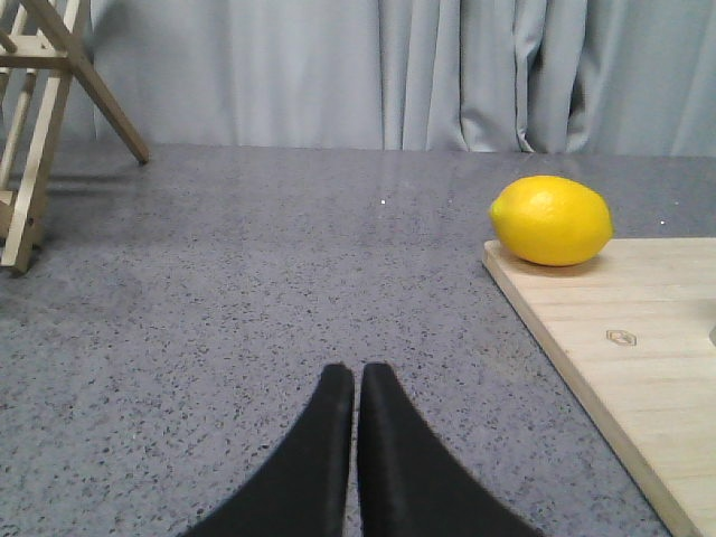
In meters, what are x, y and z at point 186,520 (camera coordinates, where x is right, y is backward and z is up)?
(-0.070, -0.228, -0.112)

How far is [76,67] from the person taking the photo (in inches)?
18.24

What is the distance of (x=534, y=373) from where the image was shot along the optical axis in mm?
322

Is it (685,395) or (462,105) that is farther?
(462,105)

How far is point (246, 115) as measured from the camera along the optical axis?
729 mm

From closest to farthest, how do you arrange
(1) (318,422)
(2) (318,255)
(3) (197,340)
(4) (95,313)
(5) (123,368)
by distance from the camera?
(1) (318,422) < (5) (123,368) < (3) (197,340) < (4) (95,313) < (2) (318,255)

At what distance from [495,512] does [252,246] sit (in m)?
0.409

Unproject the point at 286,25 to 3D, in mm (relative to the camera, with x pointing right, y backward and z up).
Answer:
(-88, -681, 271)

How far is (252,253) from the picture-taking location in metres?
0.449

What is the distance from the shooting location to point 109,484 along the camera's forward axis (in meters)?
0.242

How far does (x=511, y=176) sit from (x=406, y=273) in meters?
0.293

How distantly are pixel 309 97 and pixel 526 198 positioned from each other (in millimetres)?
414

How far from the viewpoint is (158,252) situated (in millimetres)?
445

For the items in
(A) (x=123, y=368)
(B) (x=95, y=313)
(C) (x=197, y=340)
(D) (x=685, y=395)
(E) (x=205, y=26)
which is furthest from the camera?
(E) (x=205, y=26)

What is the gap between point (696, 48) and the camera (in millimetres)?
718

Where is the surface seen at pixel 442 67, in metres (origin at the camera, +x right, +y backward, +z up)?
(0.105, -0.693, 0.223)

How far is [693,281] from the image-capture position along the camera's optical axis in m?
0.394

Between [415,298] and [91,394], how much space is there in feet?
0.693

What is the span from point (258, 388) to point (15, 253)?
224mm

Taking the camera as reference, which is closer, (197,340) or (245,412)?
(245,412)

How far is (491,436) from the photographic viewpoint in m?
0.275

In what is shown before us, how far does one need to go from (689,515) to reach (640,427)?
0.048 m

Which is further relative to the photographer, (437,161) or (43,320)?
(437,161)
